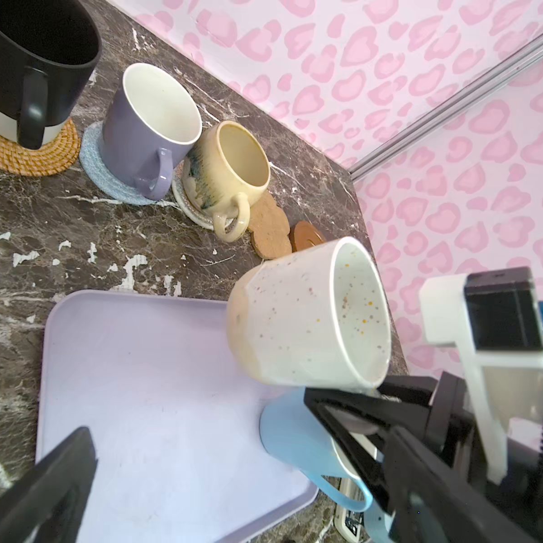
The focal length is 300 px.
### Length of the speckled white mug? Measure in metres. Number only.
0.121

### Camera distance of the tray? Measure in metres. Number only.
0.287

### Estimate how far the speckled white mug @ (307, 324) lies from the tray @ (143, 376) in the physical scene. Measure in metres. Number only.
0.182

